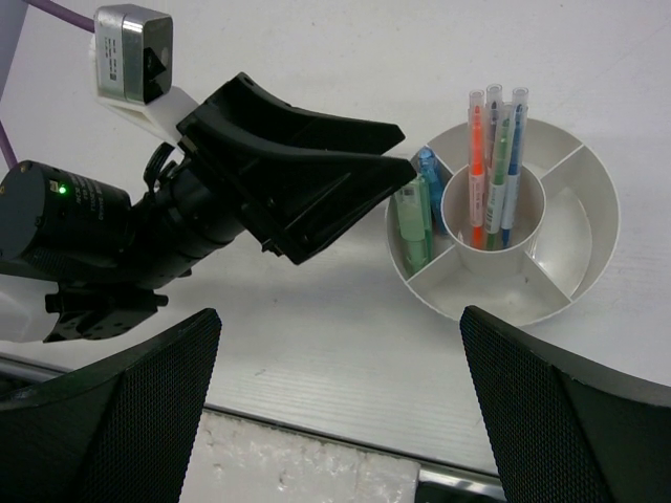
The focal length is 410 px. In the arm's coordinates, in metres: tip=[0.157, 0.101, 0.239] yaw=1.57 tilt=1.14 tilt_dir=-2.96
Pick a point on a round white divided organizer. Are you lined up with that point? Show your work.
Round white divided organizer: pixel (567, 217)
Where the gripper would land if lowered vertically: (439, 334)
Offset right in the picture ≈ 0.105 m
Offset up in the picture ≈ 0.082 m
Picture right, in the arm's axes = (cos(yaw), sin(yaw)) = (cos(1.57), sin(1.57)) = (0.001, 1.000)
Picture up, in the arm's axes = (-sin(yaw), cos(yaw)) = (-1.000, 0.001)
Move = offset right × picture right + offset up × picture up = 0.105 × (0.001, 1.000) + 0.082 × (-1.000, 0.001) = (-0.082, 0.105) m
New position = tip + move = (0.157, 0.101) + (-0.082, 0.105) = (0.075, 0.206) m
Length of the move = √((-0.082)² + 0.105²) = 0.133 m
Lined up (within 0.02 m)? 0.133 ≥ 0.02, so no
